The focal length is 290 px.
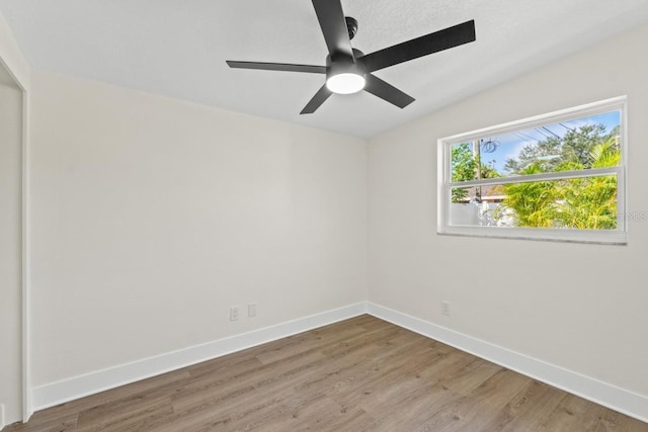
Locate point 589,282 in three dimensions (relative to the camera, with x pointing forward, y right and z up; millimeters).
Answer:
(2025, 1874, -471)

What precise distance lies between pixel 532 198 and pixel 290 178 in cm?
223

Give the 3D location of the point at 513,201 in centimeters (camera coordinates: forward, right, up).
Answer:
(253, 167, 12)

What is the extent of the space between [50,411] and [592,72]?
14.2 feet

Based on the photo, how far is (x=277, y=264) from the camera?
299 centimetres

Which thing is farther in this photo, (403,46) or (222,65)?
(222,65)

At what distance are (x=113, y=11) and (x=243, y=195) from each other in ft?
5.15

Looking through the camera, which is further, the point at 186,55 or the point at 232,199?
the point at 232,199

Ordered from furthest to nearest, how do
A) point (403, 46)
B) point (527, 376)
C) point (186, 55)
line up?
point (527, 376) → point (186, 55) → point (403, 46)

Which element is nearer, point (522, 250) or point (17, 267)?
point (17, 267)

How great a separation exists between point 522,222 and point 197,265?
9.30ft

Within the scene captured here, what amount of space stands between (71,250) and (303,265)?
1.96 metres

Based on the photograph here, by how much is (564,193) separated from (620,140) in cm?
47

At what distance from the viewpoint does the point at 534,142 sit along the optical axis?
7.94 feet

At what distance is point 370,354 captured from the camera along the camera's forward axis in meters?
2.63

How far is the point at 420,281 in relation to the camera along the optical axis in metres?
3.12

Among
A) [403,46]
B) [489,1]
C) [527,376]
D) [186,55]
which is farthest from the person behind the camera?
[527,376]

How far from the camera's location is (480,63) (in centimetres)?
215

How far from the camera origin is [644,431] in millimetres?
1688

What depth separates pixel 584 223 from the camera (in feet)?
7.04

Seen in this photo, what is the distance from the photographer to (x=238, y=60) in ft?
6.41

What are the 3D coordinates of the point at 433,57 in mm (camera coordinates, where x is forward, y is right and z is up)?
(2035, 778, 1126)

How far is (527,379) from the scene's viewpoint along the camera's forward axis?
2219 millimetres
